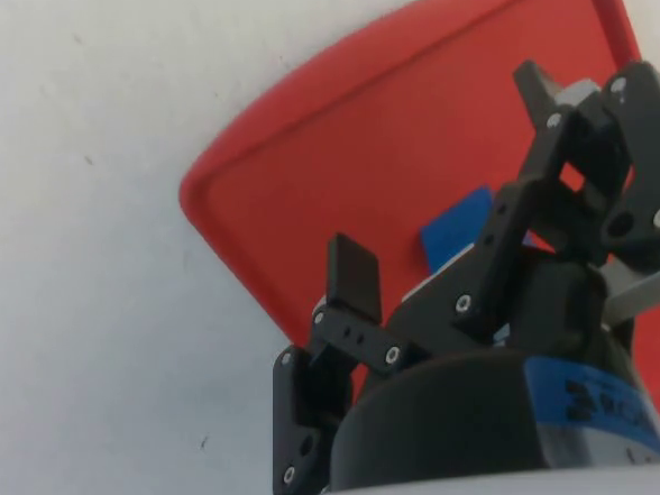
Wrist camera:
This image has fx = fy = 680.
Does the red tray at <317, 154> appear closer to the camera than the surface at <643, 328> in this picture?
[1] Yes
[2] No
[1] Yes
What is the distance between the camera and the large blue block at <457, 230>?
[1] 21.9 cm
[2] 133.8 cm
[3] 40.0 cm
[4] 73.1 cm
[3] 40.0 cm
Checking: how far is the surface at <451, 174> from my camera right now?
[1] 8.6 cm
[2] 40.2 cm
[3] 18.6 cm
[2] 40.2 cm
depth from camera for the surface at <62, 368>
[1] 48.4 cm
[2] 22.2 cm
[1] 48.4 cm
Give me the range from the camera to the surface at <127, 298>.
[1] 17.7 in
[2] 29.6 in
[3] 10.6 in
[1] 17.7 in
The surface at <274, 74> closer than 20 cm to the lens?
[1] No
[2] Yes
[1] No
